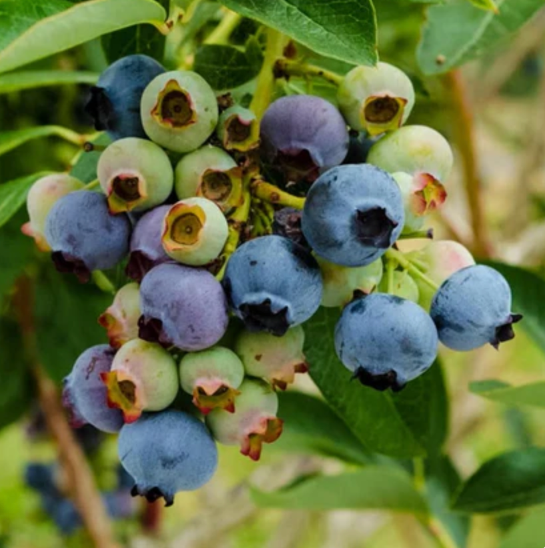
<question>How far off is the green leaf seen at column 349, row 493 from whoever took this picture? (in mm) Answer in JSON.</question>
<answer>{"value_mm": 315}</answer>
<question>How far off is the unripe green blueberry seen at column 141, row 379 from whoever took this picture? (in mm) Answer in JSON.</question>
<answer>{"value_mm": 216}</answer>
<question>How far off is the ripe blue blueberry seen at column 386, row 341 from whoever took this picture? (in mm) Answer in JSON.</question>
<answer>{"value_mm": 214}</answer>
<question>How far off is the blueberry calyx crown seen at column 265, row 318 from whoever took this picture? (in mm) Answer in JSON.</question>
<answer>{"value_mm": 215}</answer>
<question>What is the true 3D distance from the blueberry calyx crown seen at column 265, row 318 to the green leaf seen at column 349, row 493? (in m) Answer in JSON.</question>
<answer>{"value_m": 0.110}</answer>
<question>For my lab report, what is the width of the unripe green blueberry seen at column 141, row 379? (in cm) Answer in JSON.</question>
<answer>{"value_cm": 1.2}</answer>
